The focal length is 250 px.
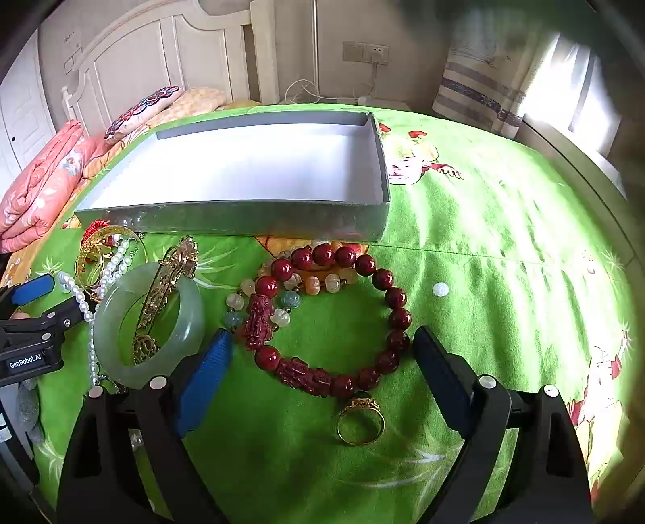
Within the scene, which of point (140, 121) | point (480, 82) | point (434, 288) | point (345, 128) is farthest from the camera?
point (140, 121)

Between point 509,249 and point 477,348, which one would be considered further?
point 509,249

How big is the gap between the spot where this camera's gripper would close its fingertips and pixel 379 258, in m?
0.057

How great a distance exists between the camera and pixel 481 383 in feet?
0.213

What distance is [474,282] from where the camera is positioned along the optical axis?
5.38 inches

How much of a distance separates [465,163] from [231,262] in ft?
0.848

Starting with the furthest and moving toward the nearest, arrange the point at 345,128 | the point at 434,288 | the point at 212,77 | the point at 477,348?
the point at 212,77 → the point at 345,128 → the point at 434,288 → the point at 477,348

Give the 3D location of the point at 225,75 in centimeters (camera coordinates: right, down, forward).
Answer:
(-41.6, -80.0, 75.0)

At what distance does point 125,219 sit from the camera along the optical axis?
15.3 cm

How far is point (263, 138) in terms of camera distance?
0.252 metres

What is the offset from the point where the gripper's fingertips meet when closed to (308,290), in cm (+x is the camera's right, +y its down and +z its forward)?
(-1.0, -2.4, 0.4)

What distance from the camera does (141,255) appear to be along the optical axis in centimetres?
15.4

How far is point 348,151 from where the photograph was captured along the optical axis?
0.227 meters

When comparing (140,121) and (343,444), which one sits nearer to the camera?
(343,444)

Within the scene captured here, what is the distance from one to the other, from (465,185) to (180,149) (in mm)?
329

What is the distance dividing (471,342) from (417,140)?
24.4 cm

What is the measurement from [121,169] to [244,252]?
0.229m

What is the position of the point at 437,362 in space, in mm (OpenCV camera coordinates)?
(44, 38, 85)

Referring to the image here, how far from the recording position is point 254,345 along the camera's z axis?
11.0 centimetres

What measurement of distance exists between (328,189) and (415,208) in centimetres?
6.9

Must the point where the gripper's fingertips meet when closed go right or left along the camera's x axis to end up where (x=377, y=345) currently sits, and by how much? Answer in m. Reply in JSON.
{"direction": "right", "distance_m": 0.025}

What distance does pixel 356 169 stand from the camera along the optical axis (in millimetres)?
206

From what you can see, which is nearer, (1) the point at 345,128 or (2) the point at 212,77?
(1) the point at 345,128

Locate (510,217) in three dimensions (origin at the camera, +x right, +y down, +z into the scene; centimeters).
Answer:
(16.8, -4.4, 17.5)

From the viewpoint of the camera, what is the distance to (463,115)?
0.537 m

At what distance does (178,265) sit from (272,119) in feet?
0.707

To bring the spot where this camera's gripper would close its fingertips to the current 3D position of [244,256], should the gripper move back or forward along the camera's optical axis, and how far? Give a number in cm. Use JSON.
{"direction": "forward", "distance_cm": 2.4}
